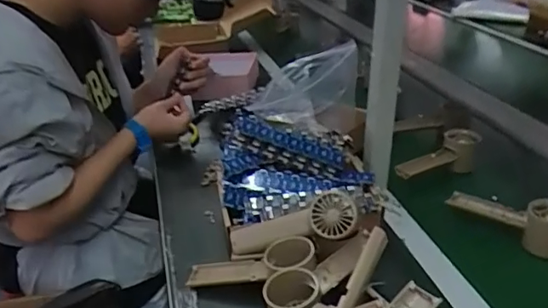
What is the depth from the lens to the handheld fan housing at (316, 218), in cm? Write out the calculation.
Edges: (229, 233), (358, 212)
Real size across the line of sight ≈ 15.4 cm
Size in the image = √((358 - 229)² + (233 - 212)²) = 131 px
Focal length ≈ 520 px
Depth = focal length × real size / size in the image = 520 × 15.4 / 131 = 61.1 cm
